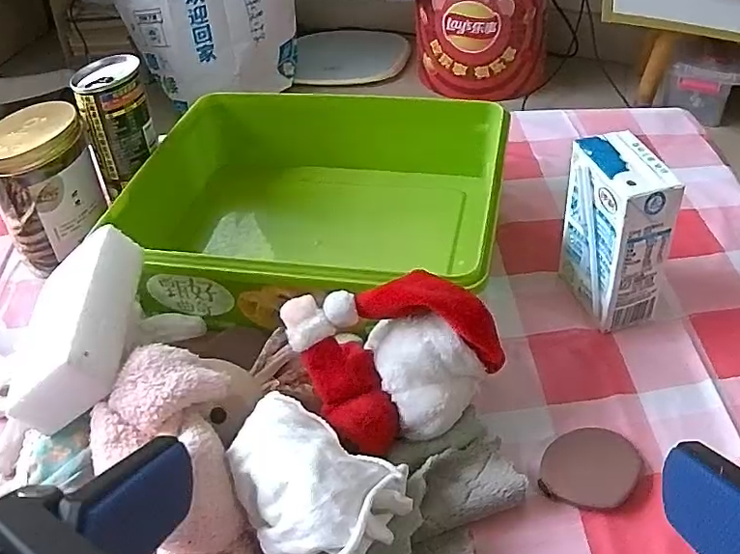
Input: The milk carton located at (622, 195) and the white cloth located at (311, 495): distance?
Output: Approximately 22.2 cm.
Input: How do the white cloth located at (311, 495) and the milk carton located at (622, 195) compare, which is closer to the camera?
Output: The white cloth is nearer.
